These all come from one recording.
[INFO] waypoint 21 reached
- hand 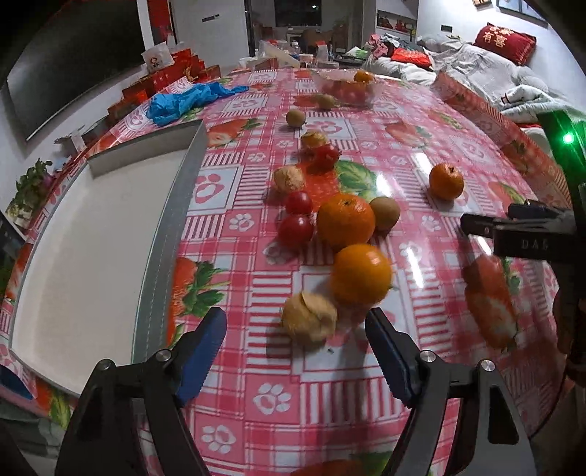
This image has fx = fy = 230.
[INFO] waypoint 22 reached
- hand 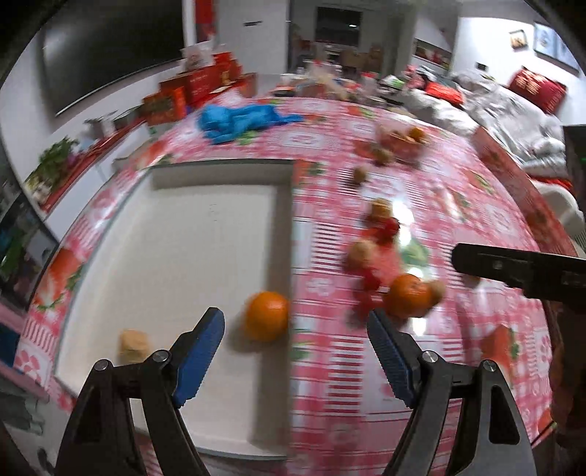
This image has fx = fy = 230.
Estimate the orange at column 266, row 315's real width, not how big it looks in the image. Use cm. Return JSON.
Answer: {"value_cm": 3.3}
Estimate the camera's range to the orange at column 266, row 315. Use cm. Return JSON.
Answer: {"value_cm": 14.6}
